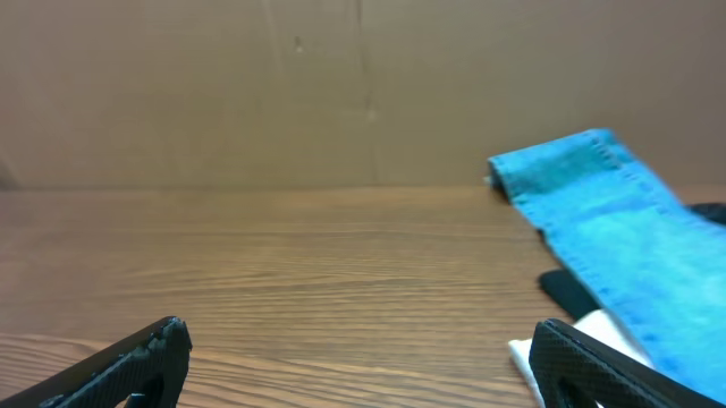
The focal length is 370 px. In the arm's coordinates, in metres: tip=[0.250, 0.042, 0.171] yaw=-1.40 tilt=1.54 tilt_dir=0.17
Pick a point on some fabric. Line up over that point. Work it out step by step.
Fabric: pixel (641, 249)
Spot straight below the gripper: below the image
Error right in the image: about 0.263 m
Error up in the image: about 0.233 m
Image right, in the arm's axes = (cos(yaw), sin(yaw)) = (cos(-1.40), sin(-1.40)) = (0.170, -0.985)
Image up, in the arm's axes = (-sin(yaw), cos(yaw)) = (0.985, 0.170)
Move = error right * image right + error up * image up = 0.263 * (0.170, -0.985) + 0.233 * (0.985, 0.170) = (0.274, -0.219) m
New position = tip + move = (0.250, 0.042) + (0.274, -0.219) = (0.524, -0.177) m
Distance to move = sqrt(0.274^2 + (-0.219)^2) = 0.351 m
Lined up before moving (within 0.02 m)? 0.351 >= 0.02, so no
